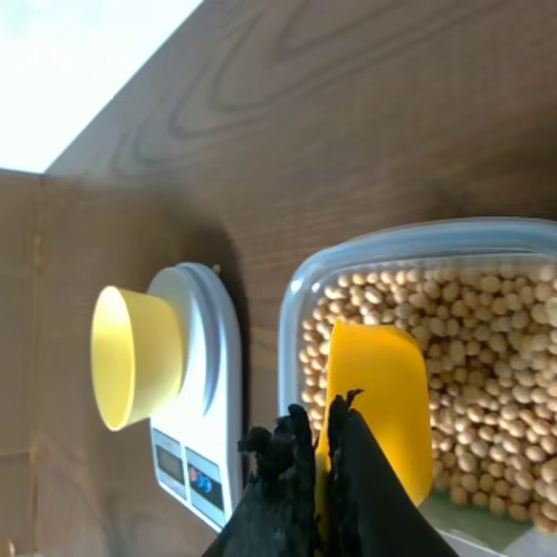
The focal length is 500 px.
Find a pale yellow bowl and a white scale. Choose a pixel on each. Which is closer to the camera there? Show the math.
Pale yellow bowl: at (136, 342), depth ~ 37.7 cm
White scale: at (195, 424), depth ~ 42.5 cm
Depths: 37.7 < 42.5
Answer: pale yellow bowl
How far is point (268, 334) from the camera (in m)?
0.383
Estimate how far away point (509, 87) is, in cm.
23.3
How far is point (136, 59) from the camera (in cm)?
61.0
